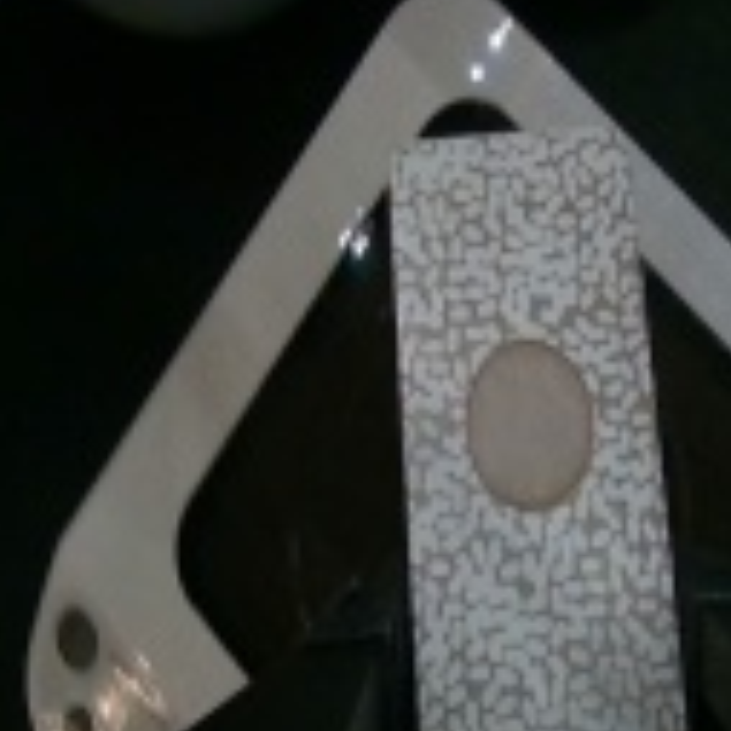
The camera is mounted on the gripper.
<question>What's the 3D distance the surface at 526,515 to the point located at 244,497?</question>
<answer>Around 5.1in</answer>
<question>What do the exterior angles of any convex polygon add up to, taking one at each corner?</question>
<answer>They always add up to 360 degrees.</answer>
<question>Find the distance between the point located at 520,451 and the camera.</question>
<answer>Around 4.8in</answer>
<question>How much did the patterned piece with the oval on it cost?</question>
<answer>Can't tell from the photo.</answer>
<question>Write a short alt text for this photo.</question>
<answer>A patterned strip with a plain oval lies in front of a pale angled frame in a dark scene.</answer>
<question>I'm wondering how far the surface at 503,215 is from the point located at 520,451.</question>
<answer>Around 1.0in</answer>
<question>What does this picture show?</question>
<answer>It shows a dim, blurry close-up of a pale, shiny angled frame and a white and grey mottled strip with a beige oval on it, against a dark background.</answer>
